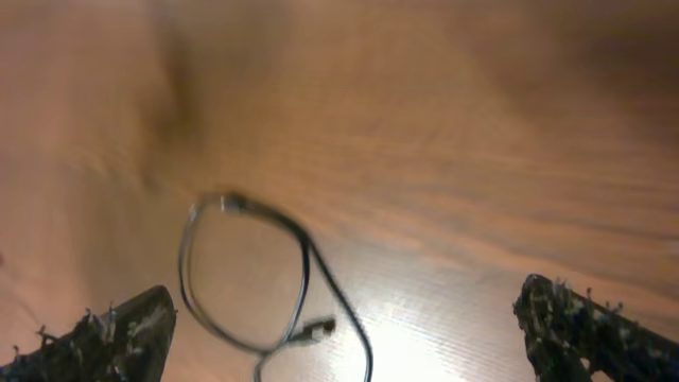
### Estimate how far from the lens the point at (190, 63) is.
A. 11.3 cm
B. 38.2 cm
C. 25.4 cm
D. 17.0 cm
B.

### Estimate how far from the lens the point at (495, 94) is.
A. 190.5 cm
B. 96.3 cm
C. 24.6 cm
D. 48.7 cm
C.

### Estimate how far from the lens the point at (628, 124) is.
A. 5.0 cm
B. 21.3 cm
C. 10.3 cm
B.

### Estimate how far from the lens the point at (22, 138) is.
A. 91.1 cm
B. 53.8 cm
B.

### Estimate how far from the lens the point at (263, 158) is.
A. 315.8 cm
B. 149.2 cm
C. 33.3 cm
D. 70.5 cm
C.

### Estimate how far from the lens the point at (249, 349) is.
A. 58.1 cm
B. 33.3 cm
B.

